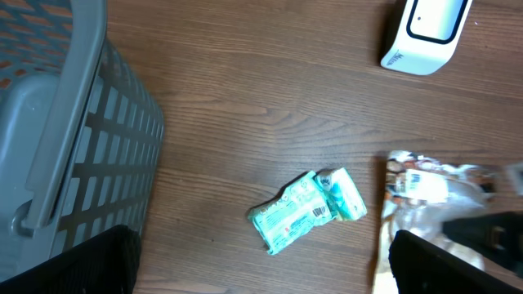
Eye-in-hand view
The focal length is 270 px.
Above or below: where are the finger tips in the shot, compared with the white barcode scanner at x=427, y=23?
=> below
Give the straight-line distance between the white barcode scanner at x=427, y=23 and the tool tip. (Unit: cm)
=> 42.4 cm
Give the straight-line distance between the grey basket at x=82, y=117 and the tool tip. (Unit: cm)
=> 13.3 cm
